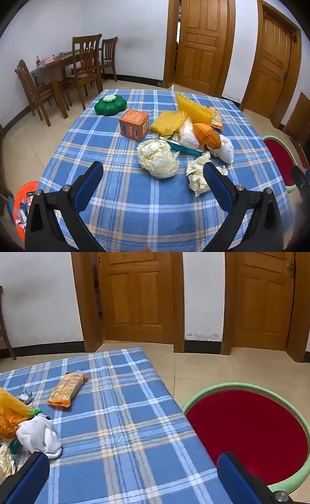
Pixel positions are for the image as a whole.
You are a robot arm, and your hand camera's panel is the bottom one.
[request] which one is more distant the point at 243,308 or the snack wrapper at 67,390
[reply] Farther: the point at 243,308
[request] ok so the point at 203,276 and the point at 291,452, which one is further away from the camera in this shot
[reply] That would be the point at 203,276.
[request] is the camera less than 0.098 meters away from the point at 193,456
(Y/N)
[reply] N
[request] Camera-to-point at 184,329 range? [m]
[reply] Depth: 1.83 meters.
[request] From the camera, how far is the point at 265,379? [m]
[reply] Maybe 1.50 meters.
[request] depth of the point at 67,319
[m]
[reply] About 1.88 meters from the camera.
[request] Estimate the distance that separates the snack wrapper at 67,390 and the point at 67,319. [m]
[reply] I'd say 1.83 meters.
